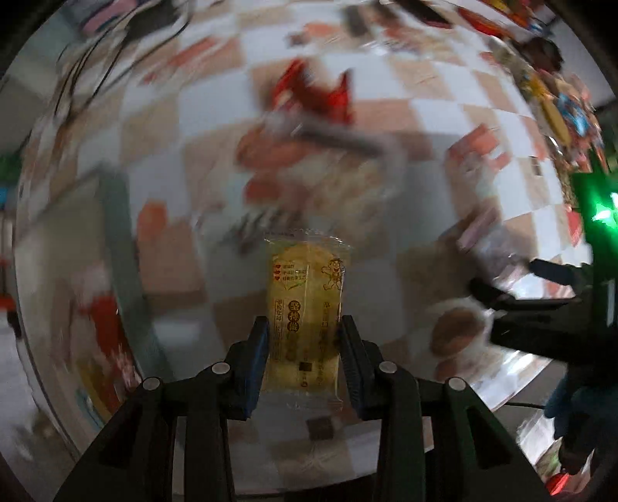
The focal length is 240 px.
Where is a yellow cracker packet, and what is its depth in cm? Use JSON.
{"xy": [305, 283], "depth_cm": 11.6}
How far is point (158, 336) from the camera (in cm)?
16.1
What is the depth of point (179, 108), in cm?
15.8
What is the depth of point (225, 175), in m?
0.161
